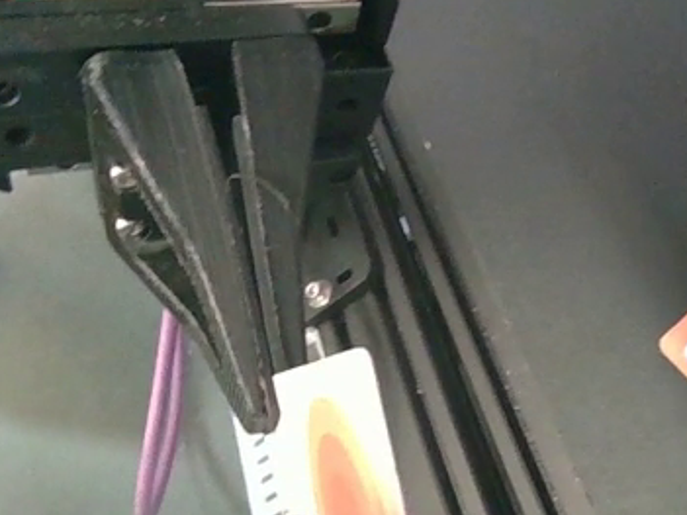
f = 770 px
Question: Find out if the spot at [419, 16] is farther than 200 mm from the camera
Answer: Yes.

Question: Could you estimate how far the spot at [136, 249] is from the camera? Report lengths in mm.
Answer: About 193 mm.

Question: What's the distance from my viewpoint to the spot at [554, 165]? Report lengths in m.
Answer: About 0.368 m.

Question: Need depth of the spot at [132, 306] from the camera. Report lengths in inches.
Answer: About 21.5 in.

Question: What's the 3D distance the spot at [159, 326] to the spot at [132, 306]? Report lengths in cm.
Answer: About 4.0 cm.

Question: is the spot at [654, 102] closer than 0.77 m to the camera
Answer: Yes.

